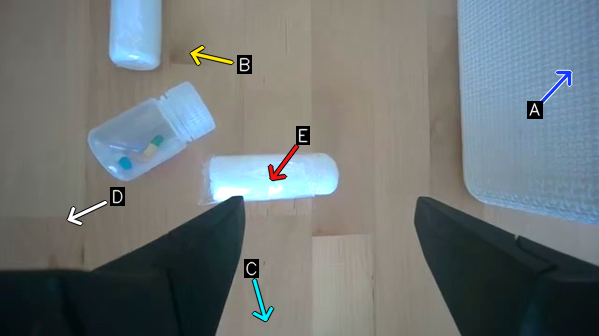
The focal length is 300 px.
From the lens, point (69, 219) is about 17.4 centimetres away.
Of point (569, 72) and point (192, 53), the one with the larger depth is point (192, 53).
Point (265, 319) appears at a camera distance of 19.4 centimetres.
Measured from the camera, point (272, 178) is 18.3 centimetres away.
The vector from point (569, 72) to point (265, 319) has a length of 22.1 centimetres.
